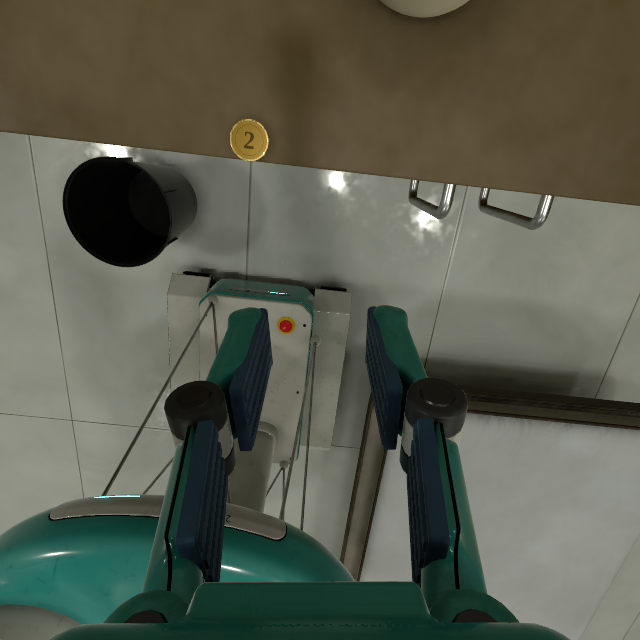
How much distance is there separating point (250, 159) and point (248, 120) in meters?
0.022

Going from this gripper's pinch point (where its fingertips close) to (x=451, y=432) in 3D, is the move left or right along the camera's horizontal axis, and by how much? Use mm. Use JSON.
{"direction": "right", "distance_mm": 33}

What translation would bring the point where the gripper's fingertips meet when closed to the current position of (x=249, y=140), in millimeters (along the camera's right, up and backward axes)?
(-44, 126, -116)

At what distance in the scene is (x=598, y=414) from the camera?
1057mm

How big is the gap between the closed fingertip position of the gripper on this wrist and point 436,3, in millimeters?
198

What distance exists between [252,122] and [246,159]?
22 millimetres

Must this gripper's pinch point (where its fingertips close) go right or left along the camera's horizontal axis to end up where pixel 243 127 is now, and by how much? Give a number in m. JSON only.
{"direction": "left", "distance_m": 0.047}

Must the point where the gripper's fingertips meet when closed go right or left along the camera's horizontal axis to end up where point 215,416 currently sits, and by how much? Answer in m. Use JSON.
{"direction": "left", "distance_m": 0.025}

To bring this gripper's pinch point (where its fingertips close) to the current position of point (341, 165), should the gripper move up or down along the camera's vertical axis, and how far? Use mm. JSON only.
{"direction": "up", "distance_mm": 113}

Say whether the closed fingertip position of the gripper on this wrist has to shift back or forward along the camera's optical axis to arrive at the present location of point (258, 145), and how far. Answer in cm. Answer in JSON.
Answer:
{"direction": "forward", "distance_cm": 11.7}

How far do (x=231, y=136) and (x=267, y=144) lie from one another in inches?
0.90

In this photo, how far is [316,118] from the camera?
9.77 inches

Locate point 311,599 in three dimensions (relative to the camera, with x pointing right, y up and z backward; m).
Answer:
(-0.001, -0.038, -0.054)

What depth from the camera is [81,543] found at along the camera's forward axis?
16.69 inches

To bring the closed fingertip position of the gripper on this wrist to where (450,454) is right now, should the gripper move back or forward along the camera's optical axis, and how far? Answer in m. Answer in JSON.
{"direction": "back", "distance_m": 0.043}

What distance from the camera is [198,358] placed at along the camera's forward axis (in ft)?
3.788

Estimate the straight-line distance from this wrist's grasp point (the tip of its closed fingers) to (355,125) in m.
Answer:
0.177

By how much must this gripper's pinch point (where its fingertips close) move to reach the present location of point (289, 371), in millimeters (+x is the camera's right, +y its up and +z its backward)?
(-83, -127, -958)

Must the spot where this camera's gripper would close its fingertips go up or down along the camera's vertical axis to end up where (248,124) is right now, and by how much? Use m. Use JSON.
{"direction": "up", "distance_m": 0.134}

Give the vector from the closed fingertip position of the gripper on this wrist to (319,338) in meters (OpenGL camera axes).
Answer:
(-0.001, -0.035, -0.912)
